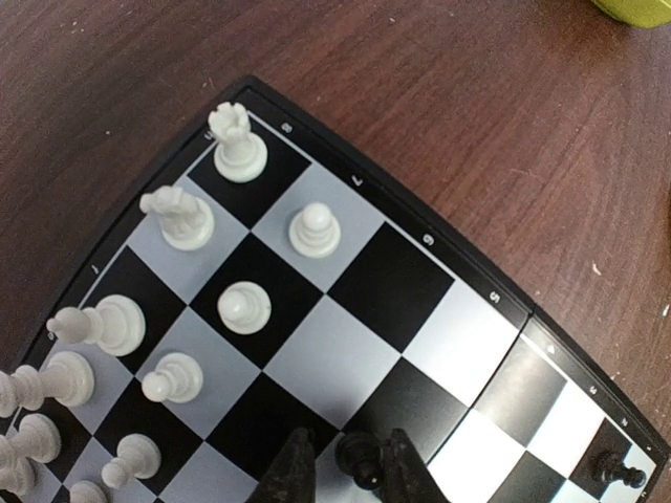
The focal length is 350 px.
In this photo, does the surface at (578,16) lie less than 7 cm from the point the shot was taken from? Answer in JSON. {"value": false}
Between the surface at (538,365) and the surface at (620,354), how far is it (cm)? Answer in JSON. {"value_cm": 7.1}
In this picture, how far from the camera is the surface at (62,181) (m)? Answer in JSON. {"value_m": 0.122}
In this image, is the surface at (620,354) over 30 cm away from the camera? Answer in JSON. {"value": false}
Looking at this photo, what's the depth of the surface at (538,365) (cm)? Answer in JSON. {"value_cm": 11.5}
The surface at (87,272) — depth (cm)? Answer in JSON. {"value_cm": 10.2}
